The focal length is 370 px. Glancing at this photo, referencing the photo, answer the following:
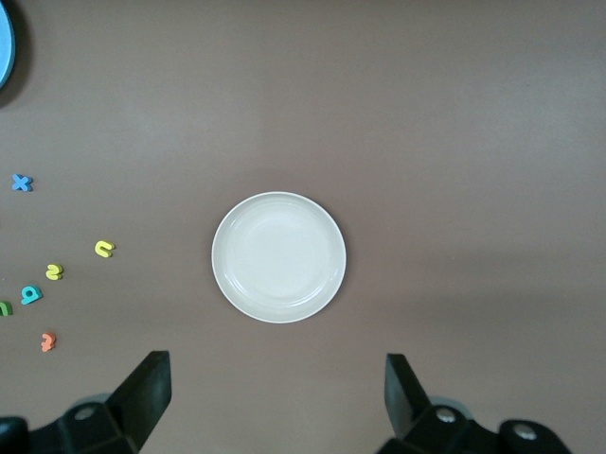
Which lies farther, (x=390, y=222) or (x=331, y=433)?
(x=331, y=433)

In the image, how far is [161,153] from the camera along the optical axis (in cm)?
55.0

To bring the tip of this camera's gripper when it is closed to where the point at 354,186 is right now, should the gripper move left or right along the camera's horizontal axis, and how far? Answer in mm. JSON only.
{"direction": "right", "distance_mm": 83}

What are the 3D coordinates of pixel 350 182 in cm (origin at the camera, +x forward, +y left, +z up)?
(54.1, -6.7, 6.8)

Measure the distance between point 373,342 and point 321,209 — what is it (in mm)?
229

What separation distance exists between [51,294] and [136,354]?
16.9 cm

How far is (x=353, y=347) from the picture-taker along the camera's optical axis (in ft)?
1.897

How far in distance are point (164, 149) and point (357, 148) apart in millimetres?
288

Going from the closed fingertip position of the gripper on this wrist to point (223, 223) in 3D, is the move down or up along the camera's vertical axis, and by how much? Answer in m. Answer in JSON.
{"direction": "up", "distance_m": 0.067}

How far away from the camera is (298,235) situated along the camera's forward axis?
55.1 centimetres

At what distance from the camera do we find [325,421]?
0.600 meters

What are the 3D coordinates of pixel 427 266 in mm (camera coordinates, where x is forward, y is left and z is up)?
(553, -185, -57)

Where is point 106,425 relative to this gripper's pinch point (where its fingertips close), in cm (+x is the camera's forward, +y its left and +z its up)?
(-6.0, 4.6, 0.4)

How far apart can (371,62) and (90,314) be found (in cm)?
58.8

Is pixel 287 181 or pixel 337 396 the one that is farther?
pixel 337 396

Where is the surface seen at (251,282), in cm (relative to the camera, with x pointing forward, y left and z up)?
(56.5, 8.3, -8.3)

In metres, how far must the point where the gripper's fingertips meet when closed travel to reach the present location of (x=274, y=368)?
0.460

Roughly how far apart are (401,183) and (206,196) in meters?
0.291

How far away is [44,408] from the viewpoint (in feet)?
2.052

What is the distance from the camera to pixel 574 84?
50.6cm

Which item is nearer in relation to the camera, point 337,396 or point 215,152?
point 215,152

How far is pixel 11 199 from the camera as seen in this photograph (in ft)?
1.875

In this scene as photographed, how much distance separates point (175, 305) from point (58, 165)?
283mm

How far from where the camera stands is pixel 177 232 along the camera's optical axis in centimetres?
56.6

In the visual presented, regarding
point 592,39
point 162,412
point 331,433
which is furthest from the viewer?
point 331,433

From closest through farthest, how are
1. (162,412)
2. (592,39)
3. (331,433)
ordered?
(162,412) → (592,39) → (331,433)

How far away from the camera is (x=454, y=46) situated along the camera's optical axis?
507 mm
